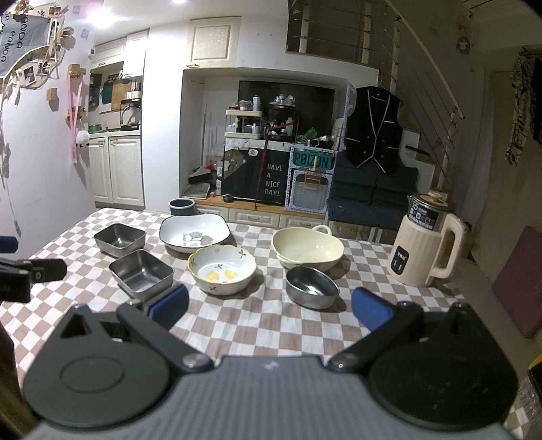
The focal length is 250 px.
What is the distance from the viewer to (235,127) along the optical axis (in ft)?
6.771

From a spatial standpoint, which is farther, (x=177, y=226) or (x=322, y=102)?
(x=322, y=102)

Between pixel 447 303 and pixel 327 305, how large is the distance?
0.328 meters

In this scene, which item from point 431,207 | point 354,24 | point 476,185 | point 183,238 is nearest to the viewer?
point 431,207

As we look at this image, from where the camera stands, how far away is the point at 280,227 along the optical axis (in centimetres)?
231.0

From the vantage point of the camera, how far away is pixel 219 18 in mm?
1476

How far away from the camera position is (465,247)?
7.172ft

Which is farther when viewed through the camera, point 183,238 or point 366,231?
point 366,231

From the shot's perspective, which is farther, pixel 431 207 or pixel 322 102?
pixel 322 102

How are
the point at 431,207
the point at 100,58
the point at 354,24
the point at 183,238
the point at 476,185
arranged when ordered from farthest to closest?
the point at 476,185, the point at 100,58, the point at 354,24, the point at 183,238, the point at 431,207

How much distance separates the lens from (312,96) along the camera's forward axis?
2108mm

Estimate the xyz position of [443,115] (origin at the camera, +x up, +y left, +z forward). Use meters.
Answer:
(1.036, -1.528, 1.684)

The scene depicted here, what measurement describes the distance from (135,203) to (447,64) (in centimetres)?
347.1

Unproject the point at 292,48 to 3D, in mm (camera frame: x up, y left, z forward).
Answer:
(1449, -167, 1608)

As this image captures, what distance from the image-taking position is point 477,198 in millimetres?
2115

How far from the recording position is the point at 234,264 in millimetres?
573

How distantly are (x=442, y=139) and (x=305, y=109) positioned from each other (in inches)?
51.89

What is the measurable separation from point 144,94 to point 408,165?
2.420 meters

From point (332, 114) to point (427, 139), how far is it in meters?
0.921

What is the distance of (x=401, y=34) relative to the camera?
1.417m

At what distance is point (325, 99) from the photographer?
211.6 cm

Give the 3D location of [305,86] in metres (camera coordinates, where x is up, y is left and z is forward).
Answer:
(1.363, -0.316, 2.075)

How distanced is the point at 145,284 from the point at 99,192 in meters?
2.516
